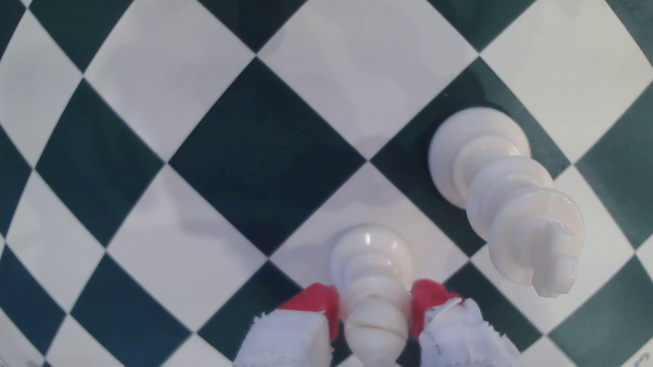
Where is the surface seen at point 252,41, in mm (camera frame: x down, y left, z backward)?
(-34, 18, -112)

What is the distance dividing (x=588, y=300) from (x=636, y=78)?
6.7 cm

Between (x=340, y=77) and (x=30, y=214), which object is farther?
(x=30, y=214)

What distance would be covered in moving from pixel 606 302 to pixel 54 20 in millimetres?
188

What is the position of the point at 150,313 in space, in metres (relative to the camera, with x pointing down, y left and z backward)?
(0.040, 0.056, -0.139)

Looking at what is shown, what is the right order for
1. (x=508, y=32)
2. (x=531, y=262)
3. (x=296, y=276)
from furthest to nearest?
(x=296, y=276) → (x=508, y=32) → (x=531, y=262)

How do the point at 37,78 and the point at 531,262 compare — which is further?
the point at 37,78

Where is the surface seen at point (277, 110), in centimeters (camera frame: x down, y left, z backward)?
(-1.8, 1.2, -11.7)

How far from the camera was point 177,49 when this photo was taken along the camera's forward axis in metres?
0.11

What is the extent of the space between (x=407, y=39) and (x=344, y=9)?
0.02 metres

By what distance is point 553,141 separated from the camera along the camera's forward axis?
112mm

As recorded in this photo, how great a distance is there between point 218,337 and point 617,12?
14.7cm

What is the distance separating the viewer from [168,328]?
0.457ft

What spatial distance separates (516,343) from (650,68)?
0.294 feet

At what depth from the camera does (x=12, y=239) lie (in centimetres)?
13.8

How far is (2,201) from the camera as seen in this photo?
5.28 inches

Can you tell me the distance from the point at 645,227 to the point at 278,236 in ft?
0.34

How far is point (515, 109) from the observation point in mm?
111

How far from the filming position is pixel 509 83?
0.358 ft

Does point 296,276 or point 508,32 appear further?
point 296,276

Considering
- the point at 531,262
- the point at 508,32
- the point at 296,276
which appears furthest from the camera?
the point at 296,276

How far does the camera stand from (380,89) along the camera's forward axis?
113 mm

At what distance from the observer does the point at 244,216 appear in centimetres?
12.6
